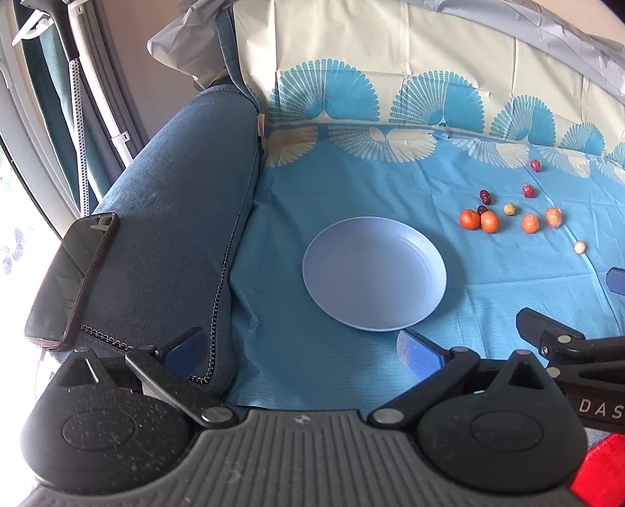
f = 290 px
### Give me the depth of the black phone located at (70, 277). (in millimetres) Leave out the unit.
209

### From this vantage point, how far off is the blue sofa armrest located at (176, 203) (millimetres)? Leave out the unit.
317

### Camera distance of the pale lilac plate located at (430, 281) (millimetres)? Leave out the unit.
374

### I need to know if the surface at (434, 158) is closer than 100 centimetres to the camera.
Yes

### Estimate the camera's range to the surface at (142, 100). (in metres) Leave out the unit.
0.763

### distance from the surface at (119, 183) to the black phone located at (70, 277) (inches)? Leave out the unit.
6.9

